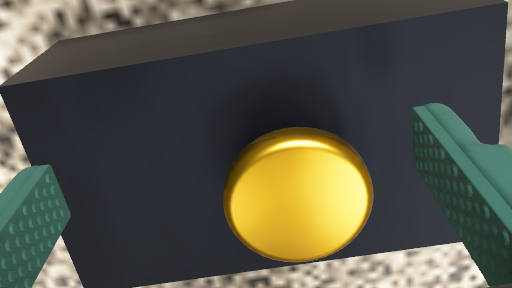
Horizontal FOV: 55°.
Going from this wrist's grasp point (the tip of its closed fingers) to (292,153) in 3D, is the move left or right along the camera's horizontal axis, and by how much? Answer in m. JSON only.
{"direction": "right", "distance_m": 0.019}

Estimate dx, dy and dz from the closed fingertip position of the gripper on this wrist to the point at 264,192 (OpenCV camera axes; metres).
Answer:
(0.010, 0.010, 0.010)

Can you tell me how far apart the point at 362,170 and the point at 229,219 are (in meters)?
0.048

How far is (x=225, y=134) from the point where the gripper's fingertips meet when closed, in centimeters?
3.4

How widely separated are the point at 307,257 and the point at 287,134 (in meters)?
0.048

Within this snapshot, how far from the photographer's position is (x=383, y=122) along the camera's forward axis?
184 millimetres

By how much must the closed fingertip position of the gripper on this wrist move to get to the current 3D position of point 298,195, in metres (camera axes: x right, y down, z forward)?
(0.021, 0.011, 0.011)

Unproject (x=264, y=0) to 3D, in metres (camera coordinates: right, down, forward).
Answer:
(0.004, -0.066, 0.225)

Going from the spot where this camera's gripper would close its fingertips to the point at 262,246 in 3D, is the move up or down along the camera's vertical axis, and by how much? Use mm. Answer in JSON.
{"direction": "down", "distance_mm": 30}

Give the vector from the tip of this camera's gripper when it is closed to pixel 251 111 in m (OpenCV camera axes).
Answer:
(0.005, -0.018, 0.028)

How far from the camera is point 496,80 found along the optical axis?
17.7 centimetres

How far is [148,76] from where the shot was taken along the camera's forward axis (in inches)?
6.86

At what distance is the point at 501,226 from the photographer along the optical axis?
0.308ft

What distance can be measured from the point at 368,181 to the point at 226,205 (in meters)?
0.048

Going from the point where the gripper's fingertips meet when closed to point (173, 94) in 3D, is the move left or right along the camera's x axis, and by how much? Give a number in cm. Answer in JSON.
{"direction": "left", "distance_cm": 2.3}

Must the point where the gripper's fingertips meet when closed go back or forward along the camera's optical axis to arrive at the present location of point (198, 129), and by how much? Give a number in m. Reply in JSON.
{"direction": "forward", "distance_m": 0.031}

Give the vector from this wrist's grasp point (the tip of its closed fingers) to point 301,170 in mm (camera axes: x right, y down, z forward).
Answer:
(22, 3, 7)

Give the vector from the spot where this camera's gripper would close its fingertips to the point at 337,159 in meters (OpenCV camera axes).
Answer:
(0.033, -0.001, 0.005)

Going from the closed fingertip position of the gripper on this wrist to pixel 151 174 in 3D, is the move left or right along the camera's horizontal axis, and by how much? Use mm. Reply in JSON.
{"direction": "left", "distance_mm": 34}

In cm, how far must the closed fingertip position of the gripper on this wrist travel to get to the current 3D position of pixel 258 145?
1.1
